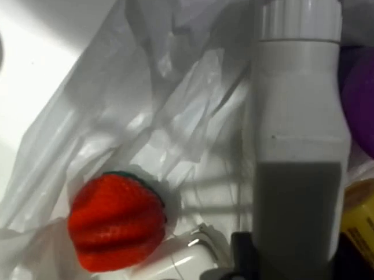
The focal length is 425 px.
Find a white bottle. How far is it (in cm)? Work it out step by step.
Location: (298, 124)
Opposite edges: (254, 149), (349, 148)
Span in pixels = √((349 - 254)² + (149 - 148)²) = 95 px
True span ≈ 3.0 cm
Distance = focal length · true span / span in pixels = 425 · 3.0 / 95 = 13.4 cm
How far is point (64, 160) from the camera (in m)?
0.17
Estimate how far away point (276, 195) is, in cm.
13.6
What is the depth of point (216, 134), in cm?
20.0
